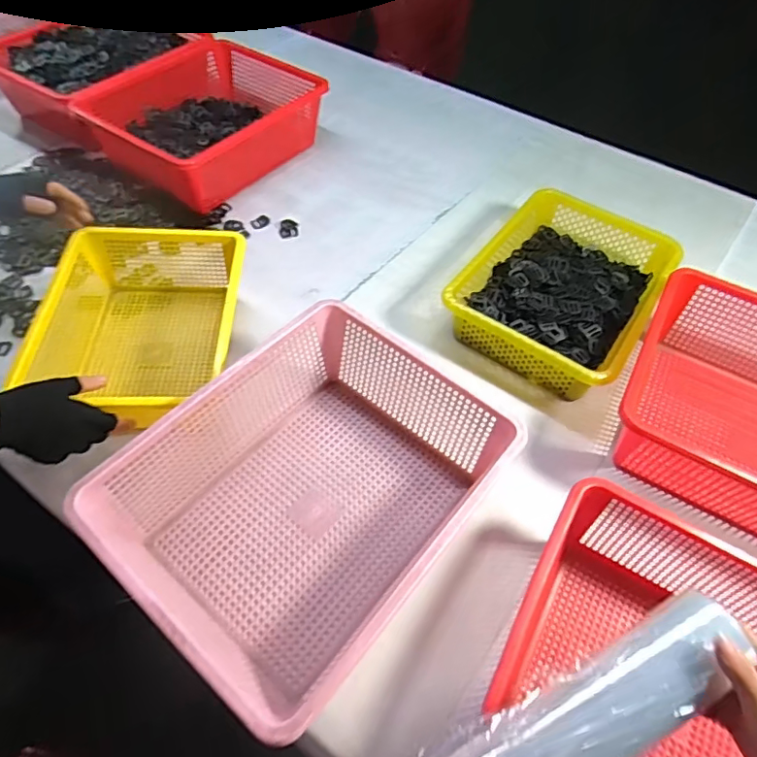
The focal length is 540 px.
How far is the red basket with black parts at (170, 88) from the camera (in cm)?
104.4
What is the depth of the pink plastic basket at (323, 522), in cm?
59.4
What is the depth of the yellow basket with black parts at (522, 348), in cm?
83.1
